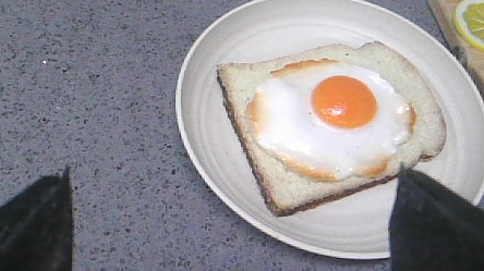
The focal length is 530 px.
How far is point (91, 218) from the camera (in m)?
0.306
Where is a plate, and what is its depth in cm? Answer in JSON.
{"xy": [270, 27], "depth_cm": 39.5}
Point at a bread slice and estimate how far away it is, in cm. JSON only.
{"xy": [288, 191], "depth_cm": 31.0}
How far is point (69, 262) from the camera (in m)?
0.100
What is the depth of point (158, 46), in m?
0.389
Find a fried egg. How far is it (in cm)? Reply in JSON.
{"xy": [327, 116], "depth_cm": 33.2}
